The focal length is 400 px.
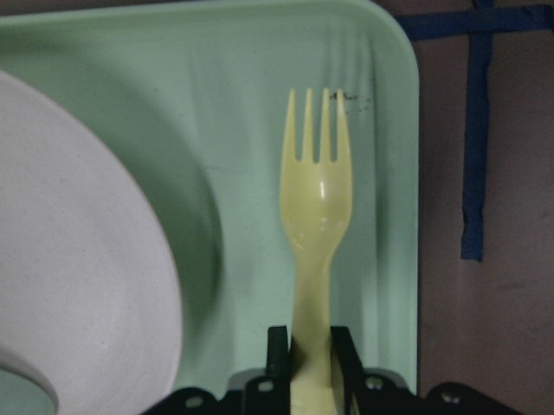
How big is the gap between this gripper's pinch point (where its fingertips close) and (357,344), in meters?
0.042

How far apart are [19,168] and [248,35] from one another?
0.355 feet

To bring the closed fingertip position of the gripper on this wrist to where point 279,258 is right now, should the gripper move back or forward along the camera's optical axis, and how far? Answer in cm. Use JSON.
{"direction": "forward", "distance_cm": 2.1}

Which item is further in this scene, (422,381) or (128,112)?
(422,381)

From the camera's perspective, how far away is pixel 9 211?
6.61 inches

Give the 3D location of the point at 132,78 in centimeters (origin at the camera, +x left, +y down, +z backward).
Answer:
(6.0, -5.1, -16.1)

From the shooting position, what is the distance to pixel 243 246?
0.179 meters

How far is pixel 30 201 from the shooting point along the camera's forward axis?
167 mm

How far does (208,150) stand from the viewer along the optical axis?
0.554 ft

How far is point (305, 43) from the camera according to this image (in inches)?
6.34

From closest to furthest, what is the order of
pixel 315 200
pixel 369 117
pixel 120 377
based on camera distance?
pixel 315 200, pixel 369 117, pixel 120 377

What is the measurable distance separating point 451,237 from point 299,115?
91mm

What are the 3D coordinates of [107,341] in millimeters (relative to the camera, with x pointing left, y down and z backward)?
(81, 64, -185)

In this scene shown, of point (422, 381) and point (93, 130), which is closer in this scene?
point (93, 130)

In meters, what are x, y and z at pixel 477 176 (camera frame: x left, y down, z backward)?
(-0.087, -0.012, -0.178)

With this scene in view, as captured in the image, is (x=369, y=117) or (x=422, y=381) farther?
(x=422, y=381)

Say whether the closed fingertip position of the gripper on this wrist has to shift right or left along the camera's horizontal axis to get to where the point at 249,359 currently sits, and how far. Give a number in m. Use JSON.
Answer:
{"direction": "left", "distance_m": 0.026}

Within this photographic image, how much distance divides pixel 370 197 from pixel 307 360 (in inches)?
2.90

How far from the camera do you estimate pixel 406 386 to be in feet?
0.378

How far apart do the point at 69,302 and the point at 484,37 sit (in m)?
0.212

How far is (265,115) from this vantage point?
0.167 metres

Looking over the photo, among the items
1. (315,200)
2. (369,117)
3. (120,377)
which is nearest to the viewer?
(315,200)

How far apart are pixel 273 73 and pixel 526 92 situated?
0.109m

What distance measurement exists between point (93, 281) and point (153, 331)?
0.114 feet

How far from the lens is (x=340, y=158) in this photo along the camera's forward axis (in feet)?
0.487

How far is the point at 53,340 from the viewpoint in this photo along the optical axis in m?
0.183

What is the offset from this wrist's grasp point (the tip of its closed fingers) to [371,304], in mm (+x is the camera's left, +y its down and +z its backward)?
(-31, -13, -29)
